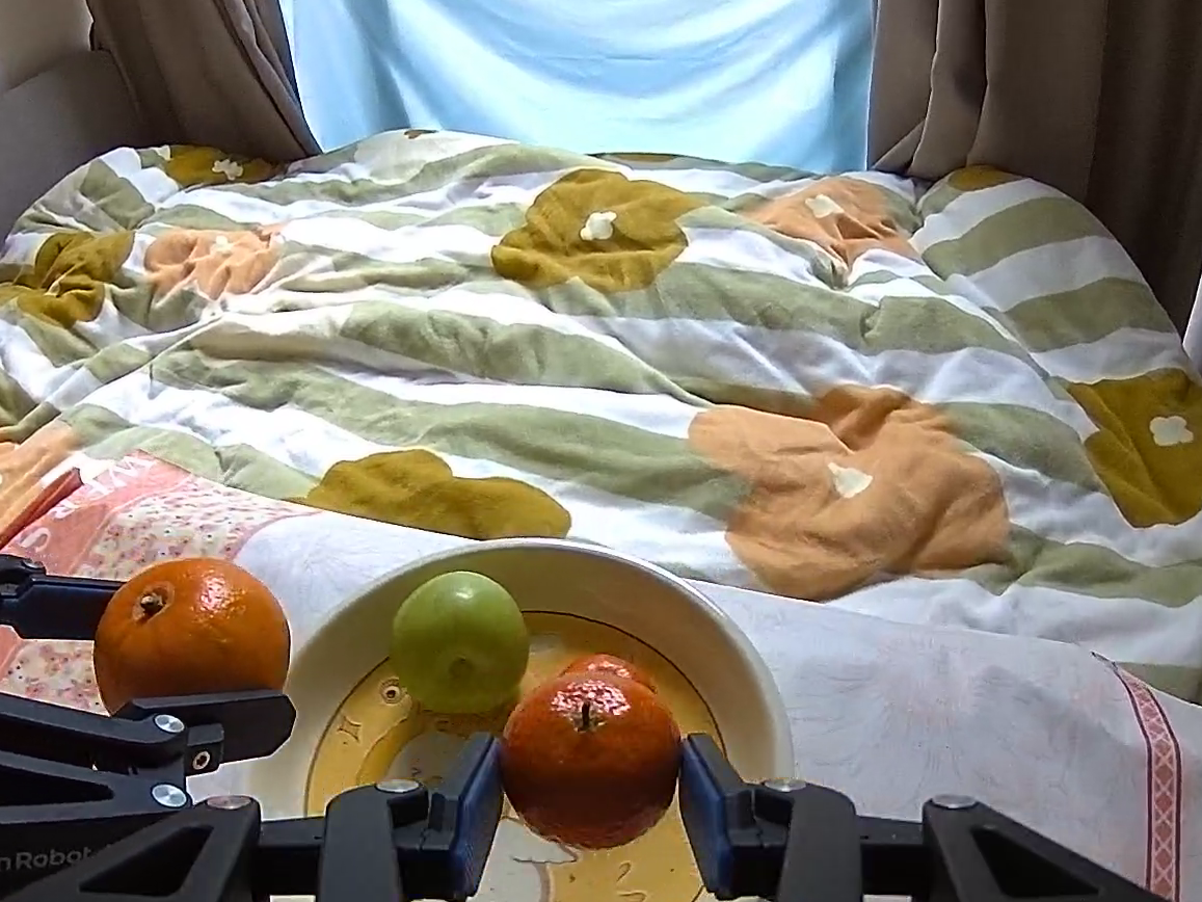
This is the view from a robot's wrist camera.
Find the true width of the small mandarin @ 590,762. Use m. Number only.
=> 0.033
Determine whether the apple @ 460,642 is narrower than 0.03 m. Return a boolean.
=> false
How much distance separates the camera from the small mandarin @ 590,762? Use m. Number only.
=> 0.128
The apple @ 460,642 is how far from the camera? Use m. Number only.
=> 0.282
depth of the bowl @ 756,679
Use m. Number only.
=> 0.275
